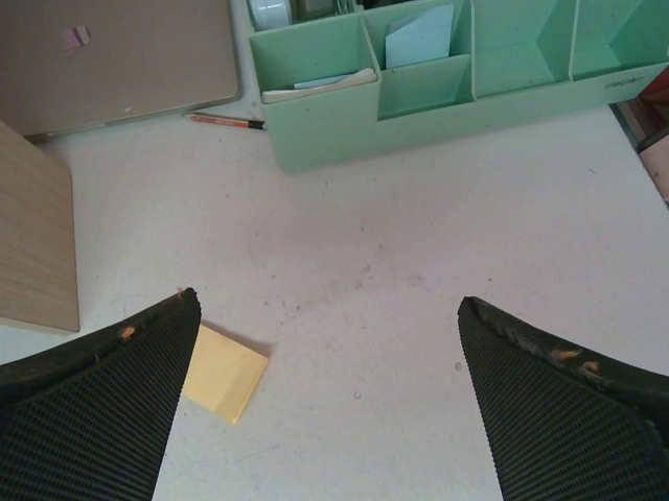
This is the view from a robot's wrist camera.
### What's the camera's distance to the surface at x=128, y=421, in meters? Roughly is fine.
0.10 meters

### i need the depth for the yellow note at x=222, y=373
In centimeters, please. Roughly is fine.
30 centimeters

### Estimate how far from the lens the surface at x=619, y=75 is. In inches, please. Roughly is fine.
13 inches

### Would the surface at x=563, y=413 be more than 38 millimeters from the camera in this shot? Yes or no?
yes

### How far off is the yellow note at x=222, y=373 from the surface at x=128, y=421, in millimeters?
213 millimeters

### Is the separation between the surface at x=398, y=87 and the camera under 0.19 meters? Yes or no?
no

